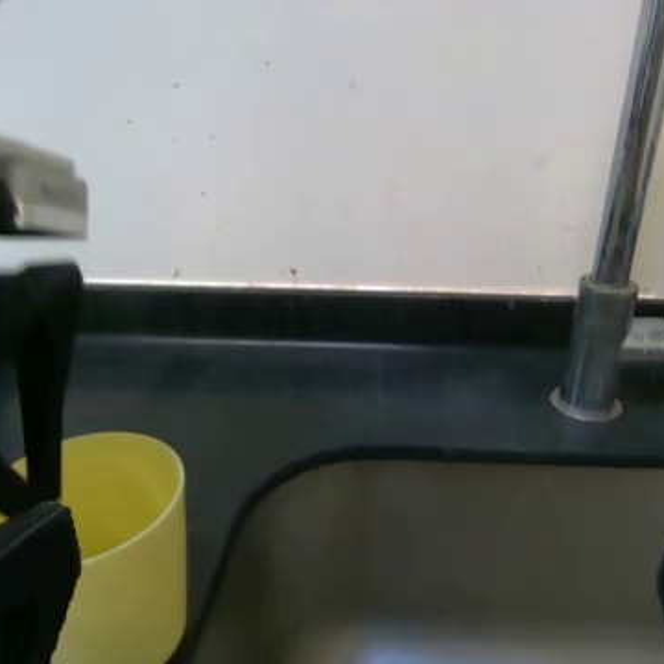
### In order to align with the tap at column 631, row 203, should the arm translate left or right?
Right.

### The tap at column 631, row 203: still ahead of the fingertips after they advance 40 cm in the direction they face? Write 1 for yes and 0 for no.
0

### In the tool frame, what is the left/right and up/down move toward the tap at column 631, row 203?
Right by 14.7 cm, down by 2.6 cm.

